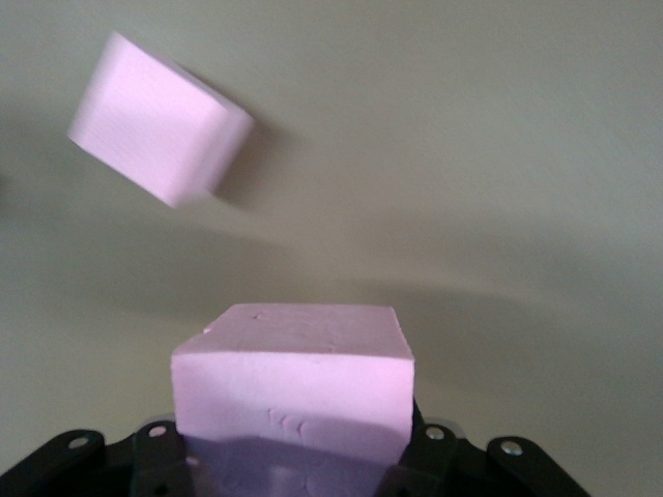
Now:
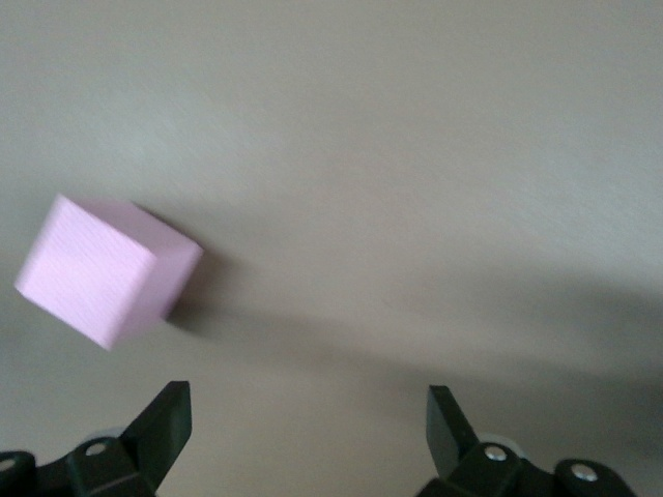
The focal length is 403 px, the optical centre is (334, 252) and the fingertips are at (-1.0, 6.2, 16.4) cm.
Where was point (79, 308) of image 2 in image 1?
[140, 160]
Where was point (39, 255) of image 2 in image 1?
[97, 103]
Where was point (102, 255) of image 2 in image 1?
[165, 105]
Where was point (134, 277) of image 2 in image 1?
[201, 130]
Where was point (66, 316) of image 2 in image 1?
[126, 169]
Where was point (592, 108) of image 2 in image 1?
out of view
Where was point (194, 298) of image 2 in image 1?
[240, 174]
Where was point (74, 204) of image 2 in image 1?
[135, 47]
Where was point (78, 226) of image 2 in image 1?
[140, 71]
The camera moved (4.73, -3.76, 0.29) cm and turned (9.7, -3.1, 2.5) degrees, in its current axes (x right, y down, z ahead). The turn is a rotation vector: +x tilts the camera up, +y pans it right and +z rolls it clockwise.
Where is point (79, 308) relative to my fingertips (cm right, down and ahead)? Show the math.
Match in image 1: (140, 160)
Lens distortion: small
Without the rotation = (140, 160) rotated by (-9.7, 3.1, -2.5) degrees = (168, 239)
Parallax in x = 168 - 79 = 89 px
Pixels from centre = 168 - 334 = -166 px
Depth = (focal length * move right - pixels from centre * move ahead) / parallax = (403 * 4.73 - (-166) * 0.29) / 89 = (1906.19 - (-48.14)) / 89 = 1954.33 / 89 = 22.0 cm
Right of the camera ≈ -14.1 cm
Down from the camera ≈ 3.0 cm
Offset = (right, down, depth) - fingertips = (-14.1, 3.0, 22.0) - (-1.0, 6.2, 16.4) = (-13.1, -3.2, 5.6) cm
Is that point where the fingertips would close? no
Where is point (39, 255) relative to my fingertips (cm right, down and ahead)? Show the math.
Match in image 1: (97, 103)
Lens distortion: small
Without the rotation = (97, 103) rotated by (-9.7, 3.1, -2.5) degrees = (131, 189)
Parallax in x = 131 - 39 = 92 px
Pixels from centre = 131 - 334 = -203 px
Depth = (focal length * move right - pixels from centre * move ahead) / parallax = (403 * 4.73 - (-203) * 0.29) / 92 = (1906.19 - (-58.87)) / 92 = 1965.06 / 92 = 21.4 cm
Right of the camera ≈ -15.9 cm
Down from the camera ≈ 0.1 cm
Offset = (right, down, depth) - fingertips = (-15.9, 0.1, 21.4) - (-1.0, 6.2, 16.4) = (-14.9, -6.1, 5.0) cm
Is that point where the fingertips would close? no
